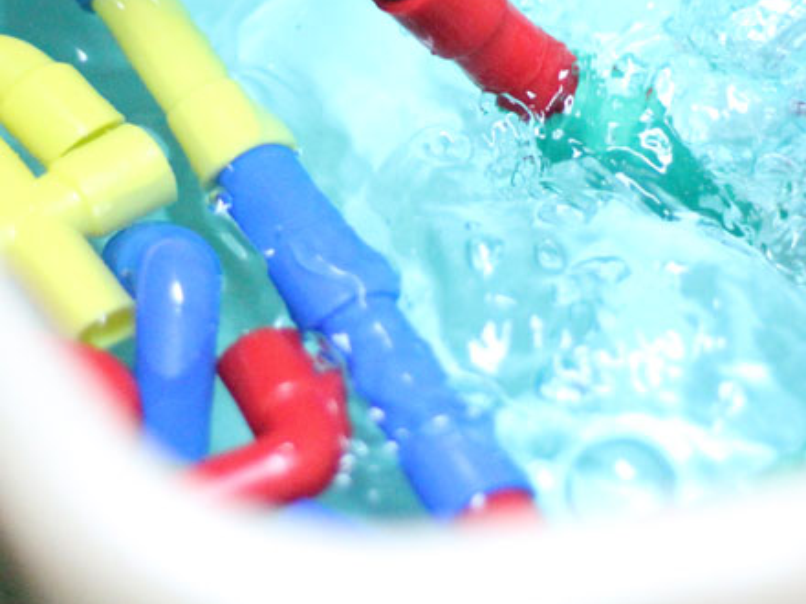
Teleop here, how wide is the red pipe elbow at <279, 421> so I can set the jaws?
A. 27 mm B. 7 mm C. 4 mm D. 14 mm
A.
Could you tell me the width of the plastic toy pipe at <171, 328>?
21 mm.
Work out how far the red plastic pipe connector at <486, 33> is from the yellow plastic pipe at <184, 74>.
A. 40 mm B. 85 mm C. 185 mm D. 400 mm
B.
